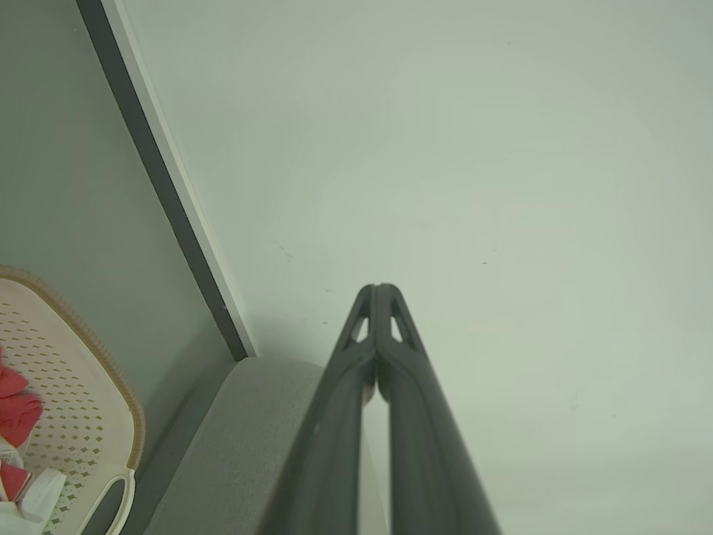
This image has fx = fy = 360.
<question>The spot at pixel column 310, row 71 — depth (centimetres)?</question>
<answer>approx. 53.0 centimeters</answer>
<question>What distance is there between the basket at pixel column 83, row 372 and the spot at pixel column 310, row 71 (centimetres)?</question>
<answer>approx. 47.9 centimeters</answer>
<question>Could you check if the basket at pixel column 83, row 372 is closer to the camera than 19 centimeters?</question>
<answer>no</answer>
